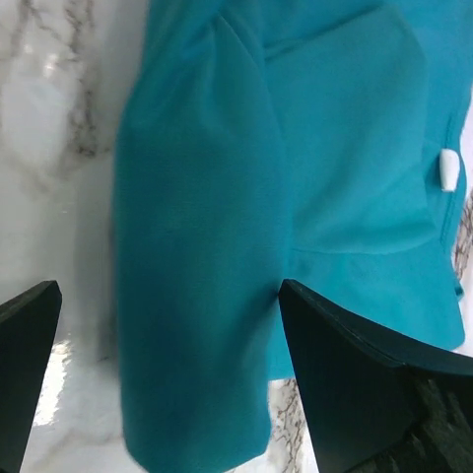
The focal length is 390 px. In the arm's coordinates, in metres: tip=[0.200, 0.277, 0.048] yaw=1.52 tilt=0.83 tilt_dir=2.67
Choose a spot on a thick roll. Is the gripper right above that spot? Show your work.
Thick roll: pixel (201, 246)
Spot straight below the gripper: (168, 289)
Offset right in the image ≈ 0.006 m
Offset up in the image ≈ 0.018 m
Image right, in the arm's axes = (cos(yaw), sin(yaw)) = (cos(1.52), sin(1.52)) = (0.051, 0.999)
Image up, in the arm's axes = (-sin(yaw), cos(yaw)) = (-0.999, 0.051)
Move = offset right × image right + offset up × image up = 0.006 × (0.051, 0.999) + 0.018 × (-0.999, 0.051) = (-0.018, 0.007) m
Goal = tip + move = (0.200, 0.277) + (-0.018, 0.007) = (0.182, 0.284) m
Length of the move = √((-0.018)² + 0.007²) = 0.019 m
Lined up (within 0.02 m)? 0.019 < 0.02, so yes
